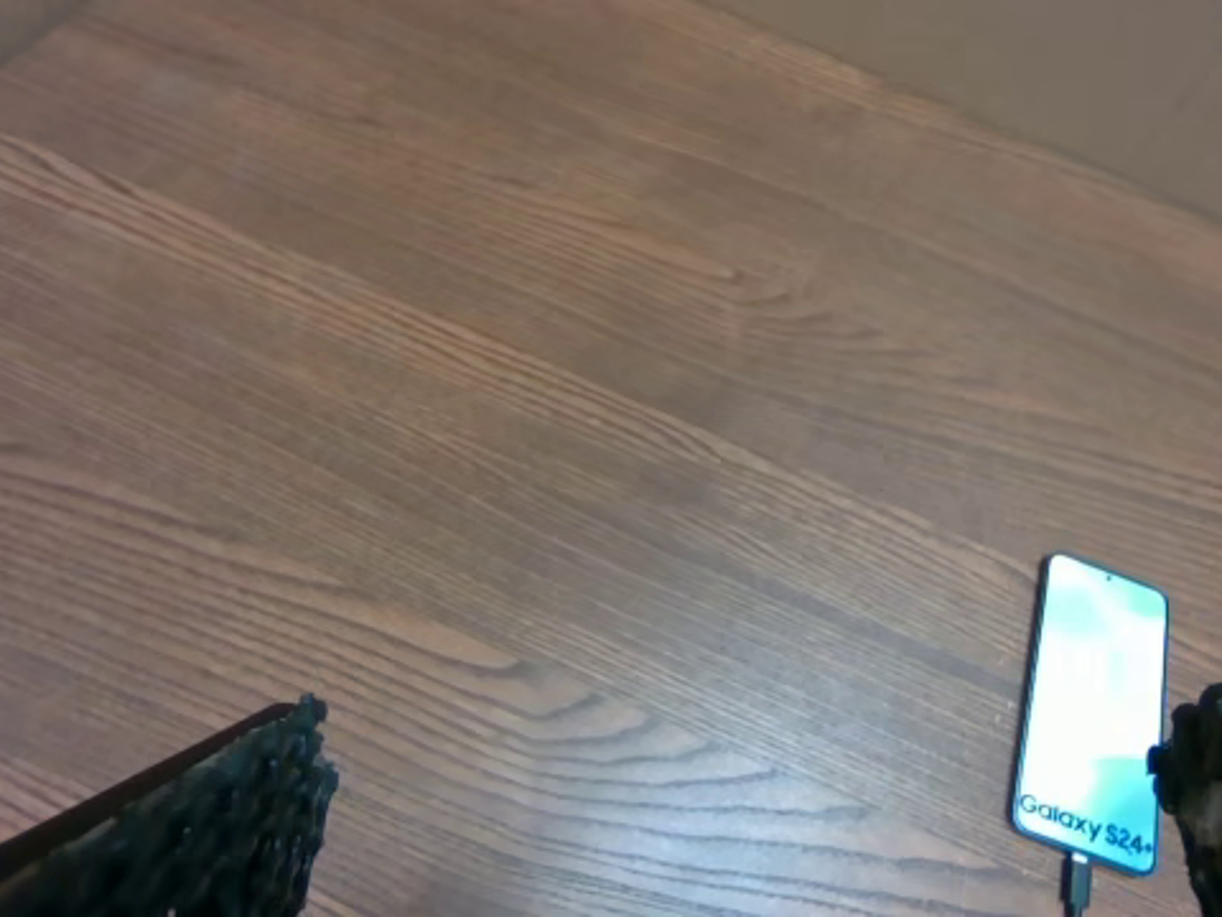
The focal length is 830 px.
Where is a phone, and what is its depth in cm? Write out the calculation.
Pixel: (1095, 678)
Edge pixels: (1081, 852), (1116, 574)
Apparent size = √((1116 - 1081)² + (852 - 574)²) = 280 px
Physical size ≈ 15.4 cm
Distance = focal length × physical size / apparent size = 830 × 15.4 / 280 = 45.6 cm
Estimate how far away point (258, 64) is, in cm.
55.3
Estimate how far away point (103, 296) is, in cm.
45.0
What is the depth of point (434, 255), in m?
0.504
